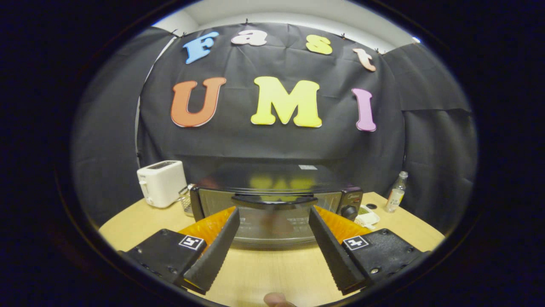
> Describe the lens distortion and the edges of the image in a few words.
Strong fisheye curve, black edges
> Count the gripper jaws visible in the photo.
Two jaws
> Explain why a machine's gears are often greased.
Grease reduces friction and wear between the gear teeth.
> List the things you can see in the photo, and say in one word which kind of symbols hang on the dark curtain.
Letters
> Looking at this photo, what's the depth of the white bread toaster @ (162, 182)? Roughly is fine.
34 cm.
